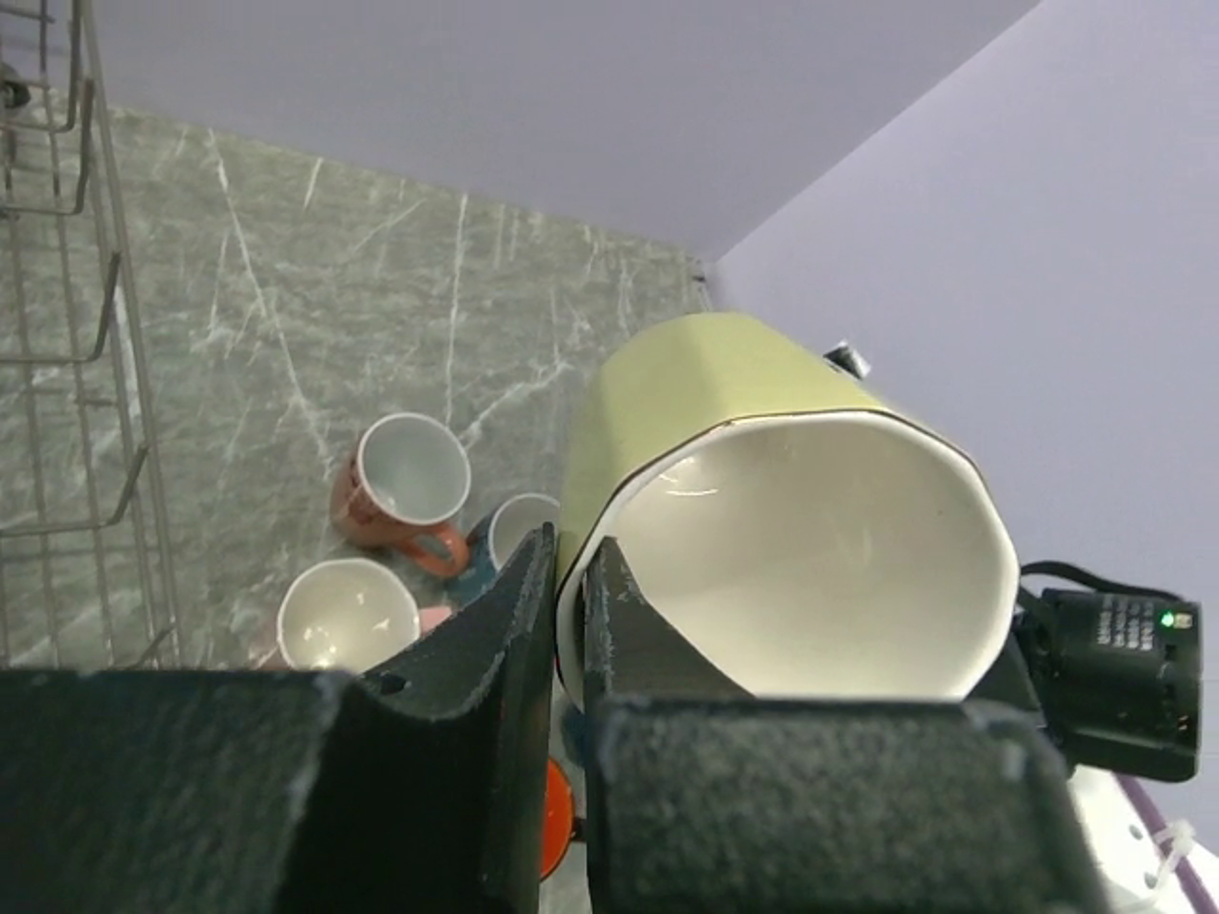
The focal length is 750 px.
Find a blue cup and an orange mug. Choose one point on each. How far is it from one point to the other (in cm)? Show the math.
Blue cup: at (498, 534), depth ≈ 53.8 cm
Orange mug: at (400, 490), depth ≈ 54.6 cm
Difference across the image ≈ 7.9 cm
Depth difference = 54.6 - 53.8 = 0.8 cm
Distance = sqrt(difference across the image^2 + depth difference^2) = sqrt(7.9^2 + 0.8^2) = 7.9 cm
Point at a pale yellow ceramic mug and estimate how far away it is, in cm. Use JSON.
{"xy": [823, 543], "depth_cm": 18.1}
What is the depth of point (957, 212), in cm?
76.9
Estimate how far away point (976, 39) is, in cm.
73.1
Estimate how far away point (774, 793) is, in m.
0.032
